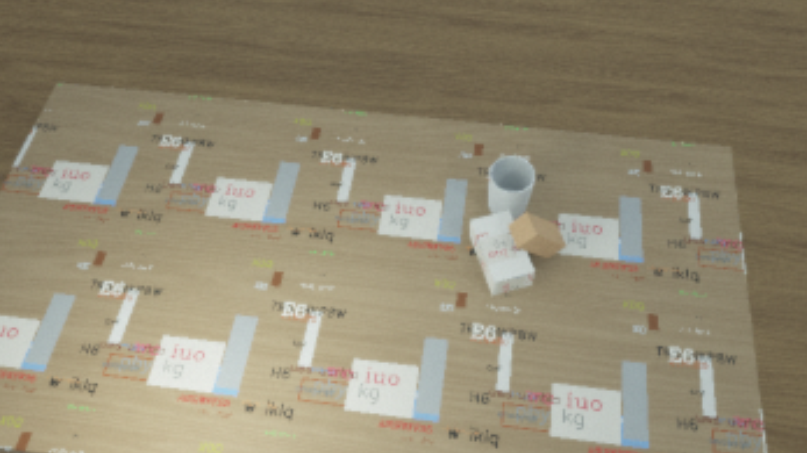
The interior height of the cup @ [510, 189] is 3.2 inches.
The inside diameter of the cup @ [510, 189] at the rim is 2.5 inches.
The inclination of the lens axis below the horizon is 59°.
